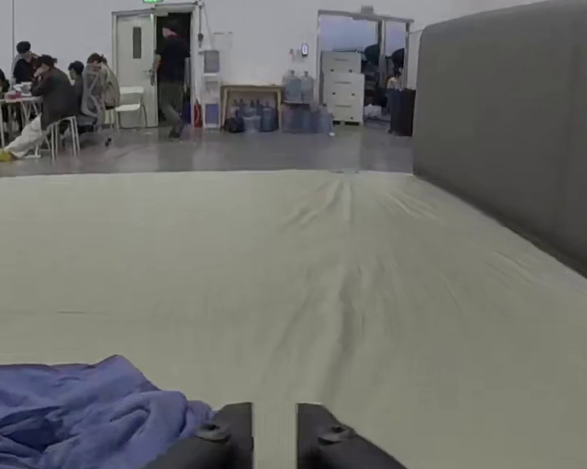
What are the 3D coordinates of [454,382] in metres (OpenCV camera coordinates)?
(0.171, 0.157, 0.404)

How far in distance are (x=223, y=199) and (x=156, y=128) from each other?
601.6 cm

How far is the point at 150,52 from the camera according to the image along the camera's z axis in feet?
20.77

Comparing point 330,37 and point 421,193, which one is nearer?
point 421,193

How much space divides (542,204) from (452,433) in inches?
23.06

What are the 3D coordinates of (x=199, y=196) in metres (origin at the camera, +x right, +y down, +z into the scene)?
(-0.242, -0.099, 1.045)

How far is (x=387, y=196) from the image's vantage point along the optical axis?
1087 millimetres

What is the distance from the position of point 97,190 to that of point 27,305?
25.29 inches

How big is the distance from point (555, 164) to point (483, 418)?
55.5 cm

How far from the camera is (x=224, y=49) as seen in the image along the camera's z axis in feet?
21.02

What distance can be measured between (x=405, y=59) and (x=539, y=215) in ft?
23.27

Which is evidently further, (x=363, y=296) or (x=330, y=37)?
(x=330, y=37)

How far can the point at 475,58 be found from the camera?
929 mm

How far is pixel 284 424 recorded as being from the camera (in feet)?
1.15

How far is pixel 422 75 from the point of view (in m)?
1.24

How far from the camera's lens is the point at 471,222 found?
89.9 centimetres

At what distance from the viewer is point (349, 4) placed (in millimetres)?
6370

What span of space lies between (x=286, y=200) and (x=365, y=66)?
721.5 centimetres

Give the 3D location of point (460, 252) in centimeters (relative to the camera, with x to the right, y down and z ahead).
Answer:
(31.2, 3.4, 73.7)

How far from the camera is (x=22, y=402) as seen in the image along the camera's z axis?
31.5 cm

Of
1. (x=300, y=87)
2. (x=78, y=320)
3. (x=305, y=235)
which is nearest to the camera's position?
(x=78, y=320)

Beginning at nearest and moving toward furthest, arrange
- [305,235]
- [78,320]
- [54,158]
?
[78,320] → [305,235] → [54,158]
